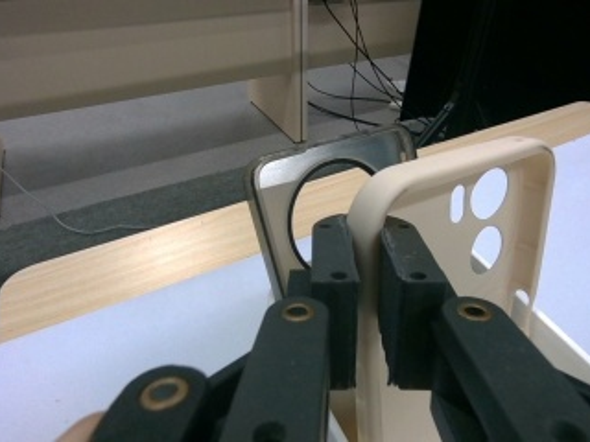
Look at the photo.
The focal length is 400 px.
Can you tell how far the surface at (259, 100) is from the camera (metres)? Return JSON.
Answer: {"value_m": 2.069}
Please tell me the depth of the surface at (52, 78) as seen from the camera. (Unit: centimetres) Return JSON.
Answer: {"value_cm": 131.9}
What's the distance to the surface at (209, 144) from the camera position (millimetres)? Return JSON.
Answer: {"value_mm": 1870}
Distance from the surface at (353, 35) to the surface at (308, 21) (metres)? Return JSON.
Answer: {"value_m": 0.202}
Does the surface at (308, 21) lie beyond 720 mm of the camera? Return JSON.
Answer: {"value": true}
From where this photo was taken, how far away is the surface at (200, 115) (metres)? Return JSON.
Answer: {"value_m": 2.112}
